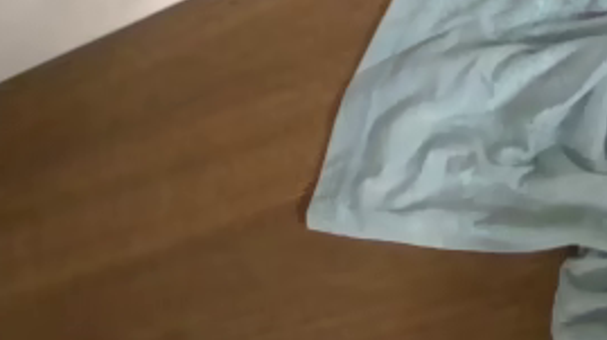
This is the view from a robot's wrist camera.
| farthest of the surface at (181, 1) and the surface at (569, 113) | The surface at (181, 1) |
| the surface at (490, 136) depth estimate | 38.5 centimetres |
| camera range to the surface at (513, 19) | 39.0 centimetres |
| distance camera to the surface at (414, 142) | 40.0 centimetres |
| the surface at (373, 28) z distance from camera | 42.1 centimetres |
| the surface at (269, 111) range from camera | 43.7 centimetres |
